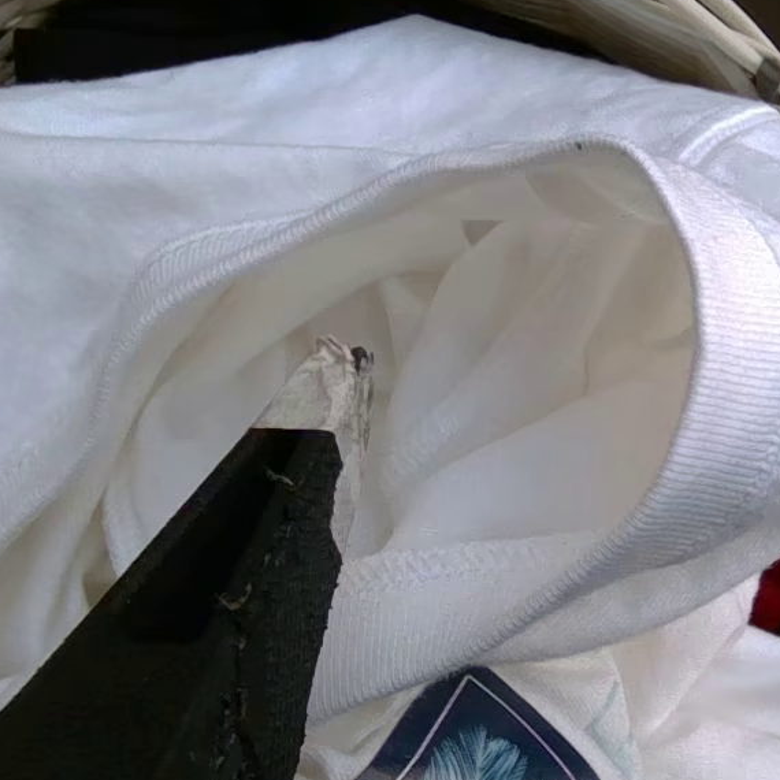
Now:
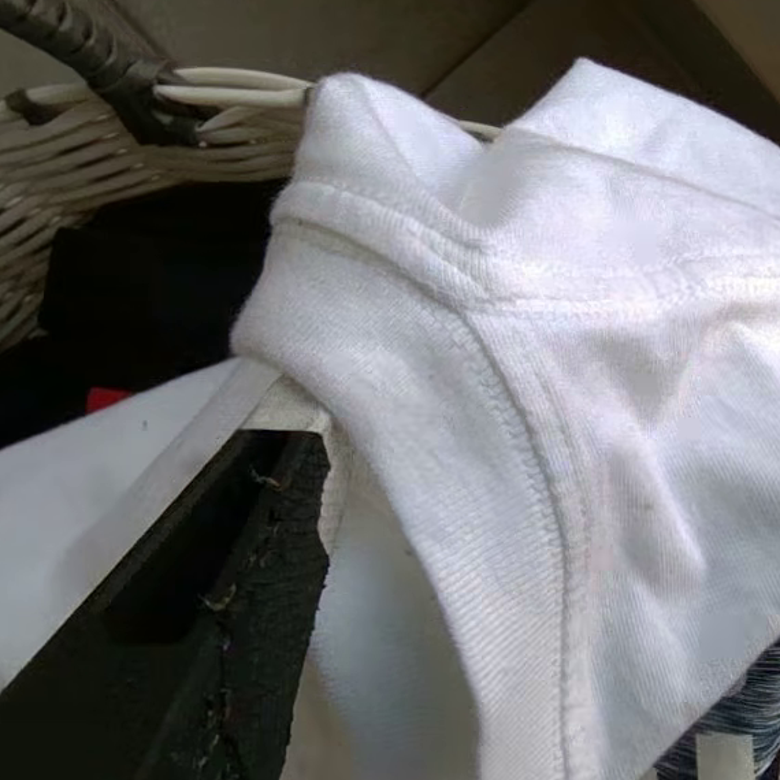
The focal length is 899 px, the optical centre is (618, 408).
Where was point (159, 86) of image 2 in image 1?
out of view
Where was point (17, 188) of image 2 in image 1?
out of view
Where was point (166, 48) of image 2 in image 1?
out of view
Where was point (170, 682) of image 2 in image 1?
on the gripper
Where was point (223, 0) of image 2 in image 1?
out of view
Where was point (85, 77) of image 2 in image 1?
out of view
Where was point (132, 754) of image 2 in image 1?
on the gripper
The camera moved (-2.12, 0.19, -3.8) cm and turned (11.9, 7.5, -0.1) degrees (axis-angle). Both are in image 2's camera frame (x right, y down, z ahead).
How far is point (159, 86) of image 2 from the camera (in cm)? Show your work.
In image 1: out of view, so can't triangulate
Depth ≈ 22.6 cm
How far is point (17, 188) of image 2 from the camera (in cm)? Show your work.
In image 1: out of view, so can't triangulate
Depth ≈ 24.7 cm
